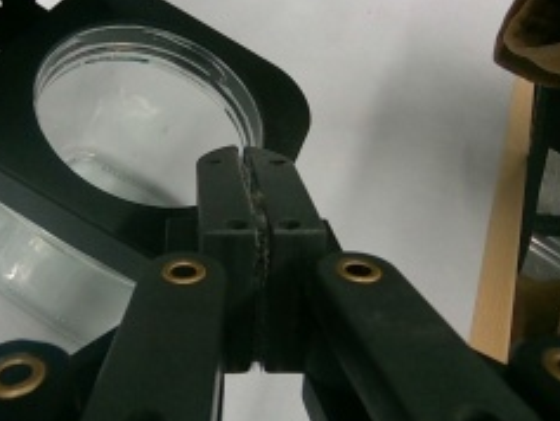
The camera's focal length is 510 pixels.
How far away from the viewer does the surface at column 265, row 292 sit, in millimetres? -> 85 millimetres
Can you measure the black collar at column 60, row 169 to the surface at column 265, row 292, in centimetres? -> 5 centimetres
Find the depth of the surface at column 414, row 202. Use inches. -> 11 inches
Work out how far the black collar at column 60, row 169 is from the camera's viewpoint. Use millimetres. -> 103 millimetres
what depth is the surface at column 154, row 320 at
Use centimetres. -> 6 centimetres
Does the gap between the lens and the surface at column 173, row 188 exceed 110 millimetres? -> yes
